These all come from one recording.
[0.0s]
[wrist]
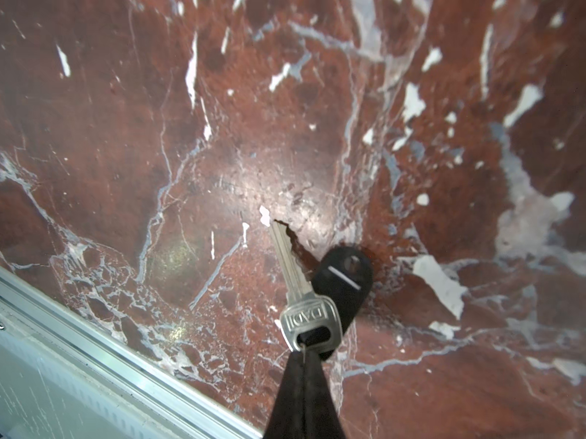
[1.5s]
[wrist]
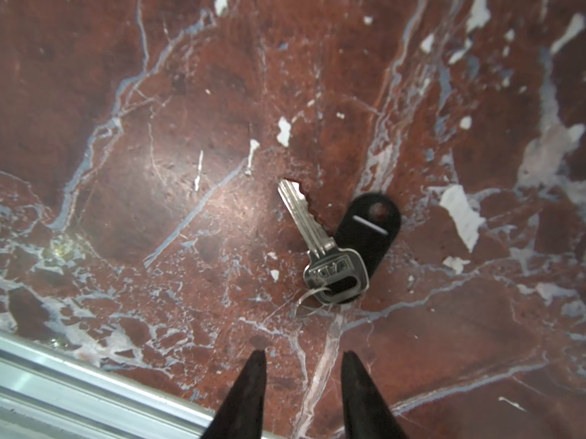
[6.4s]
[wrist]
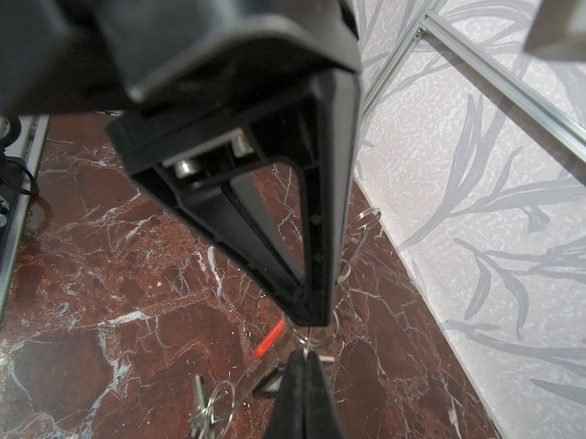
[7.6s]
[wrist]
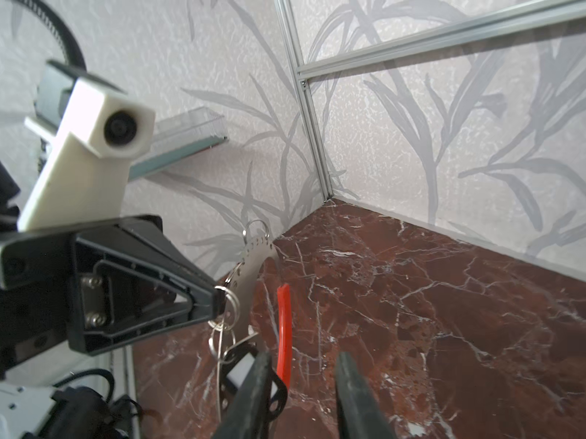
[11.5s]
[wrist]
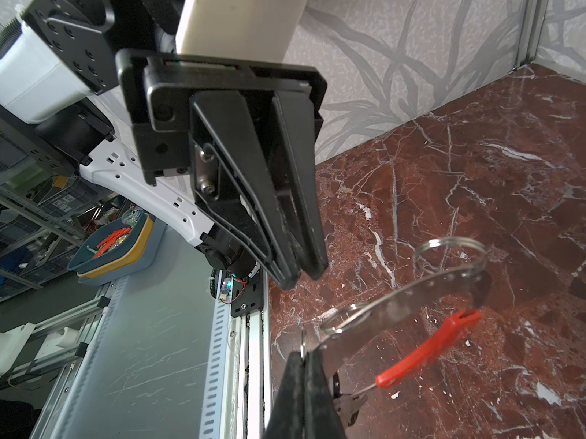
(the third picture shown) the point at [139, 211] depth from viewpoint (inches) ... 16
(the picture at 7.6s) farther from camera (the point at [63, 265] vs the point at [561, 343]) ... point at [561, 343]
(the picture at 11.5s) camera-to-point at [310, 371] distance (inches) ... 3
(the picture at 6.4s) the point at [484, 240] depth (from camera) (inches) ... 21
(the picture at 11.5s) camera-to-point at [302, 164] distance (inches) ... 4
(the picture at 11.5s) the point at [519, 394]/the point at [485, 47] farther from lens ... point at [485, 47]
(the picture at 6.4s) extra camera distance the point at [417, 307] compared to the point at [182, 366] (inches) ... 10
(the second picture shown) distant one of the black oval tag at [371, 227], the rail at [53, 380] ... rail
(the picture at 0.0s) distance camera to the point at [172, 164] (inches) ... 5
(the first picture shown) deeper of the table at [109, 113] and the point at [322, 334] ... table at [109, 113]
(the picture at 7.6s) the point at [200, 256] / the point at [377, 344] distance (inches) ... 21
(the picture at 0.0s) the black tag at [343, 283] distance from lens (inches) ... 4
